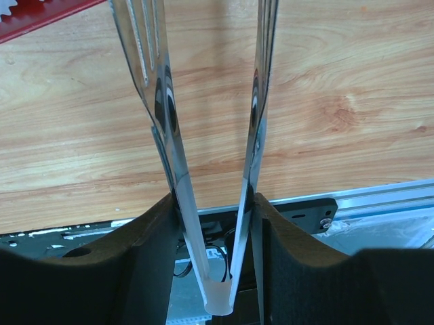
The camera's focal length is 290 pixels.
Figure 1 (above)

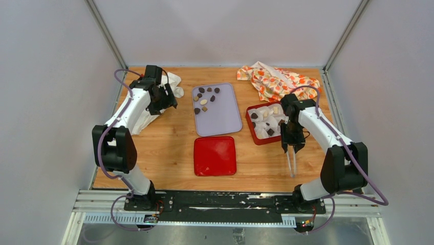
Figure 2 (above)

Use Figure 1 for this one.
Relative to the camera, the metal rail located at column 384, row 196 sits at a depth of 33.5 cm.
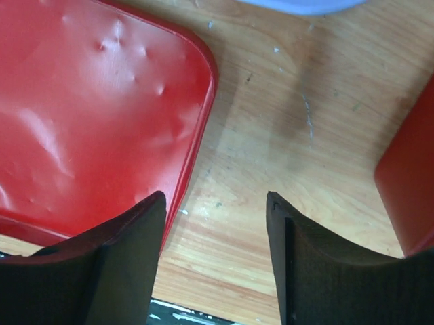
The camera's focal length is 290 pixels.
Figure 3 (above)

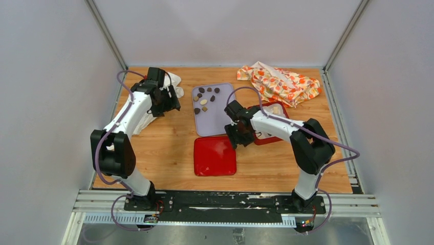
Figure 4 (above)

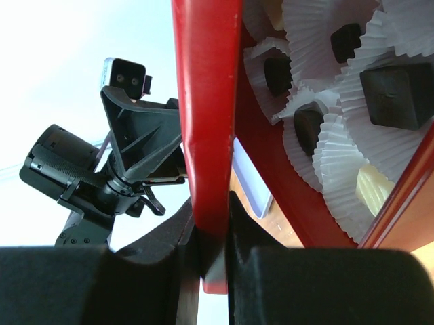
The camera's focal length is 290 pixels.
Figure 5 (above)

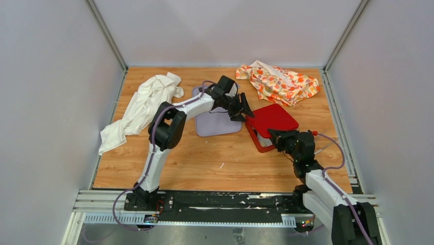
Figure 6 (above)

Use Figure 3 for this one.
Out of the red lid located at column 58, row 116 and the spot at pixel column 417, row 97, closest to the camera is the spot at pixel column 417, row 97.
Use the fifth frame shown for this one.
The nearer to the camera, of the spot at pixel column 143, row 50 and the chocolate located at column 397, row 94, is the chocolate located at column 397, row 94.
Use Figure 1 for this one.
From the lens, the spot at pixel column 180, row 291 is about 49.3 cm away.
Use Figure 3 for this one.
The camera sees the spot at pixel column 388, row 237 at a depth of 18.8 cm.
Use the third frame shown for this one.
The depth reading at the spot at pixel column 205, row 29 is 12.2 cm.
